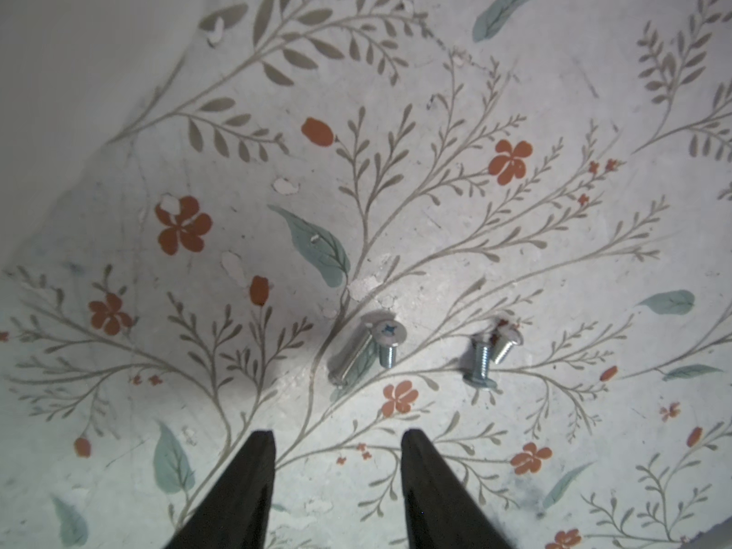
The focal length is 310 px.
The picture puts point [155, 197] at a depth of 8.5 centimetres.
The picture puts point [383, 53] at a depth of 8.8 centimetres.
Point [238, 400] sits 10.9 centimetres from the camera.
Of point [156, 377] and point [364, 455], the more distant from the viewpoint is point [364, 455].
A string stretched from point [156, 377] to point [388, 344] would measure 8.1 centimetres.
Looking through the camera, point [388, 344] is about 11.5 centimetres away.
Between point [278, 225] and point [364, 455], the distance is 9.4 centimetres.
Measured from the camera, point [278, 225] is 9.5 centimetres away.
